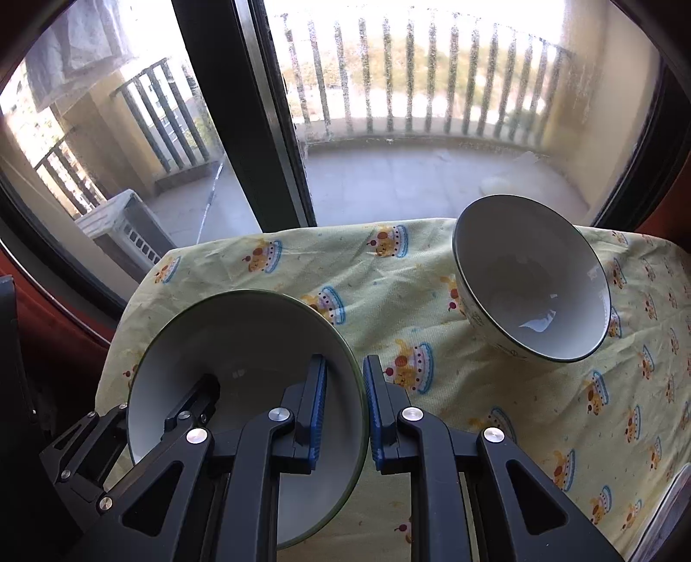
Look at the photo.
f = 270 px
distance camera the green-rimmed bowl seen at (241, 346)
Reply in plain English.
Around 13.4 cm.
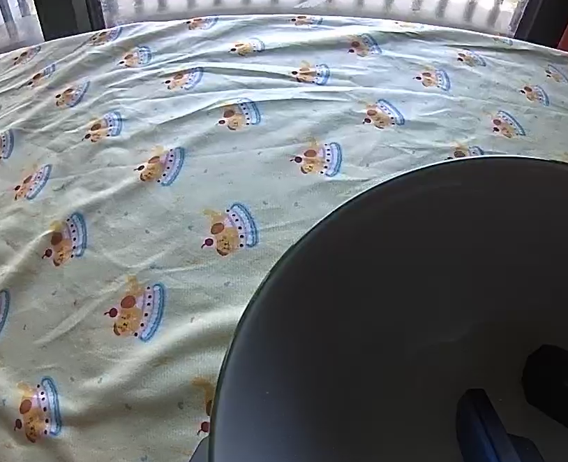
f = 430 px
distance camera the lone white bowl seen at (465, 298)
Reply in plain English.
Around 11.1 cm.
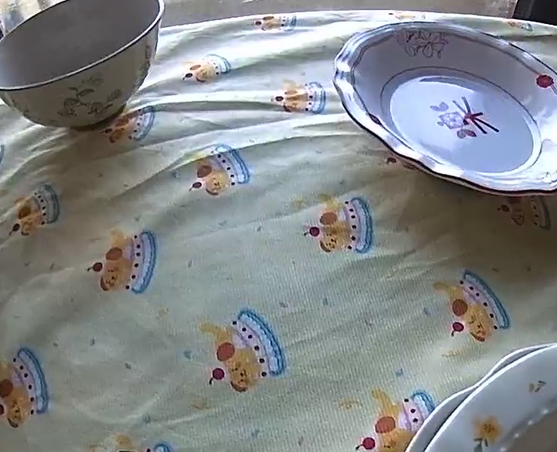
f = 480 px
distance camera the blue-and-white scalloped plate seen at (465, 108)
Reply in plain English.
Around 31.2 cm.
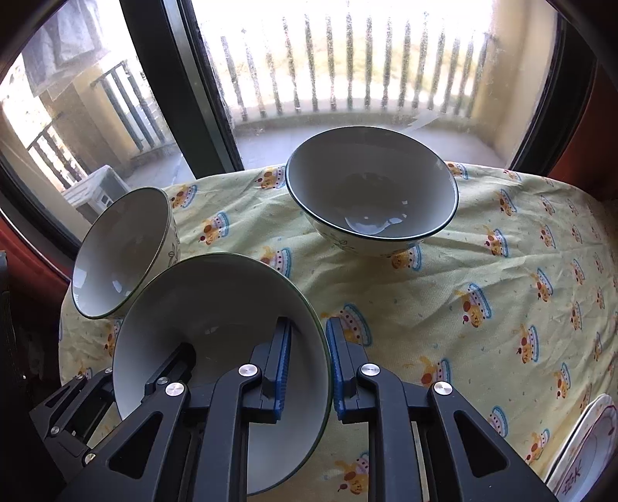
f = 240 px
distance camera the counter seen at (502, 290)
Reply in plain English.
Around 17.1 cm.
